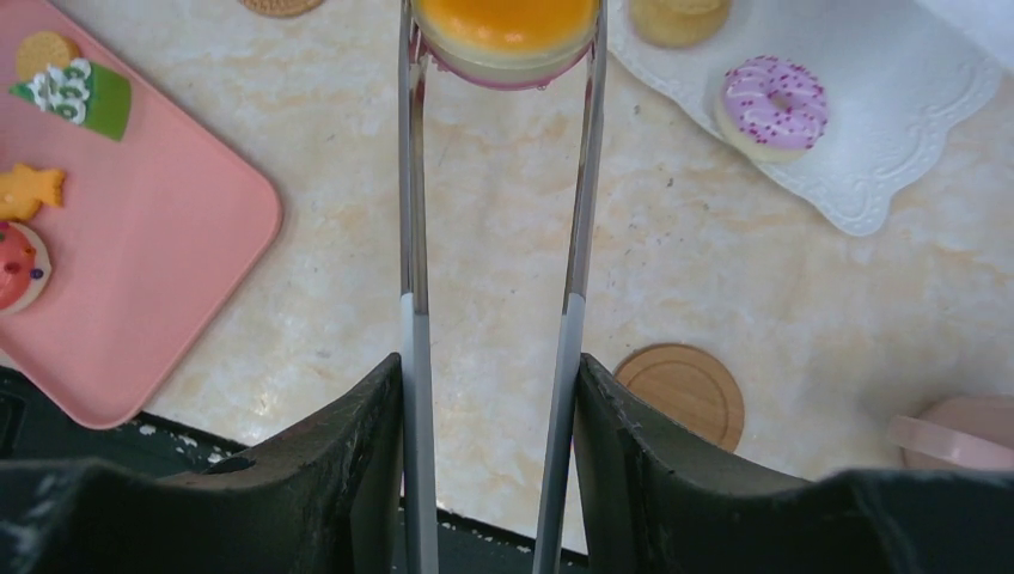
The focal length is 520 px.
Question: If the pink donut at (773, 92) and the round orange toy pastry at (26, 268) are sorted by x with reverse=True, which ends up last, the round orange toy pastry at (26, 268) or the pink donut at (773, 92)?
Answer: The round orange toy pastry

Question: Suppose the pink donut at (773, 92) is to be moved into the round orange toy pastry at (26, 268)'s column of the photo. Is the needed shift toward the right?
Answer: No

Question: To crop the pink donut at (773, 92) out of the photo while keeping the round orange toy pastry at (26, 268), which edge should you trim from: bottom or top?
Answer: Top

